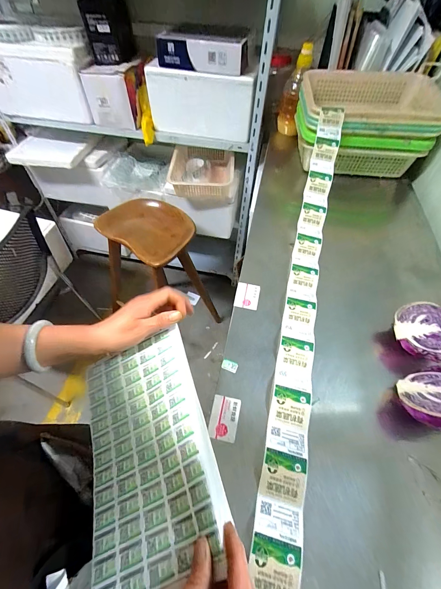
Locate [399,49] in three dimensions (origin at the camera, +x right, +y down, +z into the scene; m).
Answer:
(0.507, -0.692, 0.758)

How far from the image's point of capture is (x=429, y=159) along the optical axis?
730 millimetres

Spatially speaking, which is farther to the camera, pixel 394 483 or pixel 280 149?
pixel 280 149

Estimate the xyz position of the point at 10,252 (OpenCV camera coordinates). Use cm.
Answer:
(-68.6, -13.7, 87.4)

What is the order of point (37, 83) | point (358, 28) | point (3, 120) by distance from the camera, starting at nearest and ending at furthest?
1. point (358, 28)
2. point (37, 83)
3. point (3, 120)

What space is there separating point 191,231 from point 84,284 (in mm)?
1102

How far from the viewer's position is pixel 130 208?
3.537 feet

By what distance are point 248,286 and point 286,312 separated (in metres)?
0.094

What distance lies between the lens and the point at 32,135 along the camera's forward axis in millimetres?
1292

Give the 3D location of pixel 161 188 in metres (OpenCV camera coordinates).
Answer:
(-0.259, -0.461, 1.166)

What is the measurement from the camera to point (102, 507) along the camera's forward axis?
294 millimetres

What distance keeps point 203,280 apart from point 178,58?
117.8cm

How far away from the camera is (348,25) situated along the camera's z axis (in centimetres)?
77.7

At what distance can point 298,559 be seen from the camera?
0.299 m

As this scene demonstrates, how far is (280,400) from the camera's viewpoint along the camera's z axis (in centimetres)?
40.2

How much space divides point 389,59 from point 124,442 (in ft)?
3.777

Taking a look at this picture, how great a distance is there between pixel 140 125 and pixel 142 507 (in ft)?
4.136

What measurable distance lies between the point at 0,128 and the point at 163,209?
91.1 centimetres

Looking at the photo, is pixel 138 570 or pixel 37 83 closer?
pixel 138 570

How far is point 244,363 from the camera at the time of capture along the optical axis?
448 millimetres

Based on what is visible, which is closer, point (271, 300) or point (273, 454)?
point (273, 454)

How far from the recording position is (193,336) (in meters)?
1.577

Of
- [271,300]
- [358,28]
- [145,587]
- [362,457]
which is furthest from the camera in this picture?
[358,28]
